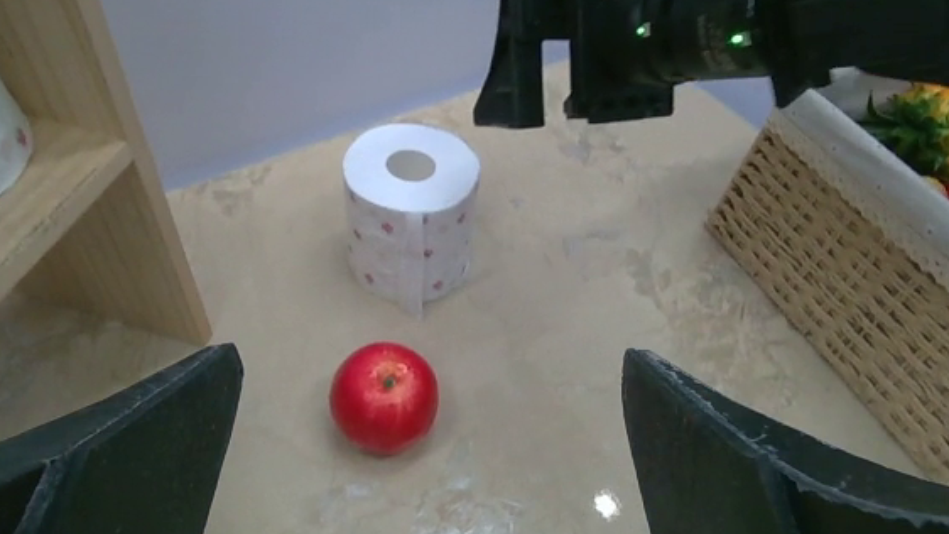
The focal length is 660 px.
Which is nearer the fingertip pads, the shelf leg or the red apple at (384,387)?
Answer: The red apple
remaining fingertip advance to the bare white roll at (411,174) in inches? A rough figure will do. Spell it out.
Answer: Thirteen inches
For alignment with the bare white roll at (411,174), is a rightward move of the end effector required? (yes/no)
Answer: No
